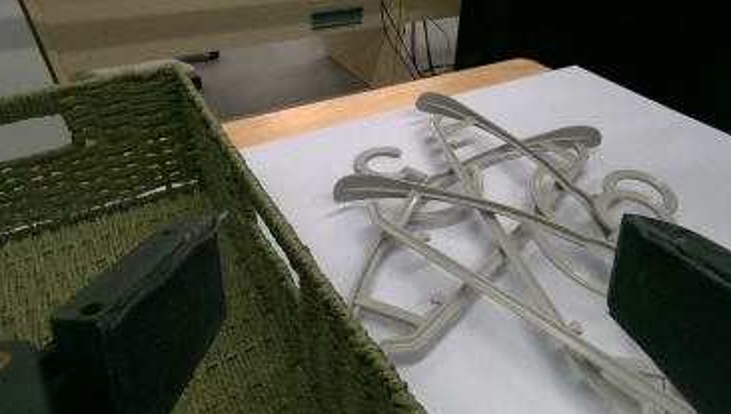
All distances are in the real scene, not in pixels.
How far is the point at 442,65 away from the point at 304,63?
66.4 cm

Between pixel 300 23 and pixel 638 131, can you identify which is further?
pixel 300 23

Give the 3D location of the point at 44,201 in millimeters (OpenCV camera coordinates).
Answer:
(-253, -5, 343)

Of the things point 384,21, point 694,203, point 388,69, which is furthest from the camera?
point 388,69

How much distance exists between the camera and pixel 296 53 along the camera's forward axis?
7.173ft

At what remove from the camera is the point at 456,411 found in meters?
0.258

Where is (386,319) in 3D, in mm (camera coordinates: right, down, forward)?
(15, 79, 305)

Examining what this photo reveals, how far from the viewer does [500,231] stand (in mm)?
351

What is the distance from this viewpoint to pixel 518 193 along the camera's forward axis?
0.428m

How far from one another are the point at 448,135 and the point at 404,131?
2.01 inches

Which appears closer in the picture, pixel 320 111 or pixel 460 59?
pixel 320 111

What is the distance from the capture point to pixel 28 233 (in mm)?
342

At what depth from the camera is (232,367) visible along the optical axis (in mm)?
267

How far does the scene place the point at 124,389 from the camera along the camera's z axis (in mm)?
62

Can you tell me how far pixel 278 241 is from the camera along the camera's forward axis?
20.4cm

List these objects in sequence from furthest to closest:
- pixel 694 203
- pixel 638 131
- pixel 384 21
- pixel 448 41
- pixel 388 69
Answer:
pixel 448 41 → pixel 388 69 → pixel 384 21 → pixel 638 131 → pixel 694 203

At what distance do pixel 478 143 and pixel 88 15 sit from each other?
119.4 cm

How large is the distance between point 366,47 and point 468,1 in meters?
0.557

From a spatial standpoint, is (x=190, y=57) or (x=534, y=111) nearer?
(x=534, y=111)

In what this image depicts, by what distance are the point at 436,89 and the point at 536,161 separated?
0.257 metres

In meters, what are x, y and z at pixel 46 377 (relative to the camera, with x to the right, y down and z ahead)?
(-0.042, 0.023, 0.058)

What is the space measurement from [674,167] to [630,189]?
0.277 ft

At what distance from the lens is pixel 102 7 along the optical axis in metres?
1.181
